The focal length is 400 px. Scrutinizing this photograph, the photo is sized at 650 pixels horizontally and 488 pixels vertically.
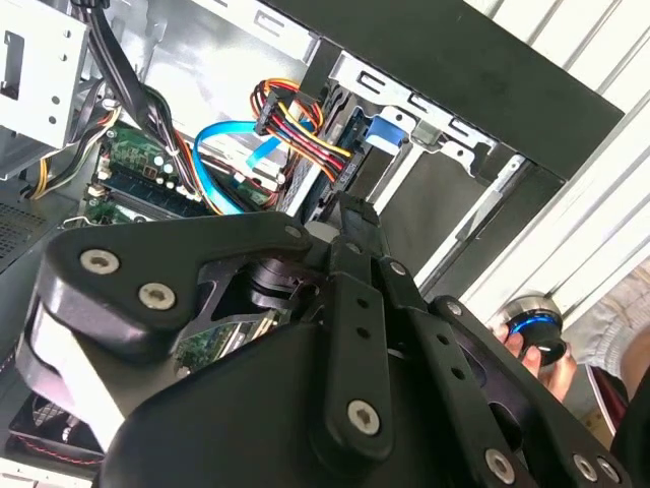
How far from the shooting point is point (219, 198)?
195 millimetres

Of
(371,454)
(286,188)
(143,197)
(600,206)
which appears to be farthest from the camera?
(600,206)

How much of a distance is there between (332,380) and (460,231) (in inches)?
6.36

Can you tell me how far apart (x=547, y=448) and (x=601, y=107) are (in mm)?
152

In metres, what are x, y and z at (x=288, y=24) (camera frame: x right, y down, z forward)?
(-0.013, -0.085, 0.156)

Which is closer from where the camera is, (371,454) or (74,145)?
(371,454)

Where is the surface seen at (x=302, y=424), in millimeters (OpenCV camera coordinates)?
(-3, 29, 65)

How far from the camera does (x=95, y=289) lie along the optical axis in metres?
0.065

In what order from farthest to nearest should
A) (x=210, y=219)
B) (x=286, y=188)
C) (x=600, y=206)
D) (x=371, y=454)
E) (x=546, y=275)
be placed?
(x=546, y=275) → (x=600, y=206) → (x=286, y=188) → (x=210, y=219) → (x=371, y=454)

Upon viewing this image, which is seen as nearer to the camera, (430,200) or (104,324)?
(104,324)

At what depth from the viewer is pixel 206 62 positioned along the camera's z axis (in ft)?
1.052

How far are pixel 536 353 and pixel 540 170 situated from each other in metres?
0.308

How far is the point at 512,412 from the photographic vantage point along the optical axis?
9.7cm

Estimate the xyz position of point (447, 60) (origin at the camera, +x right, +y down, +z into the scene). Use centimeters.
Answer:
(5.0, -7.2, 16.0)

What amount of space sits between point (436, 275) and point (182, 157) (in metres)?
0.192

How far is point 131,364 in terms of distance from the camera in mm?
67

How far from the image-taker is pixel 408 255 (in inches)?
11.75

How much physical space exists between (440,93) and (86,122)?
22.7 centimetres

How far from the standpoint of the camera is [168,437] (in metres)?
0.054

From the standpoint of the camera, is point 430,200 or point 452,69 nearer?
point 452,69

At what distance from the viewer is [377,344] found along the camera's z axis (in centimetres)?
8.0

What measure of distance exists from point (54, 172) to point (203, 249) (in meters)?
0.350

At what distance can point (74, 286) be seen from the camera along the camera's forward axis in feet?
0.208
